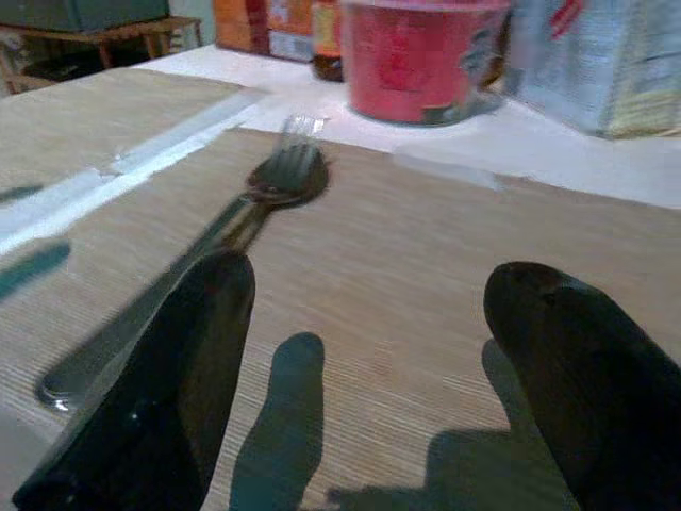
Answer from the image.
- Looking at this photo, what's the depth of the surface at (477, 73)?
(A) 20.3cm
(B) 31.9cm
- (B)
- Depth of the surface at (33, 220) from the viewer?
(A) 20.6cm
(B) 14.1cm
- (A)
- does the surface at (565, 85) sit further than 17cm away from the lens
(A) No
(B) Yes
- (B)
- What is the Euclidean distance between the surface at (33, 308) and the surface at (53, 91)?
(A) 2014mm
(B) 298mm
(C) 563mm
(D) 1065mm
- (B)
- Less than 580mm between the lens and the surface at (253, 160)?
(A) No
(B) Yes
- (B)
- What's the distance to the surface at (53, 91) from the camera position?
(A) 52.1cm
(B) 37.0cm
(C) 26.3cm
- (B)
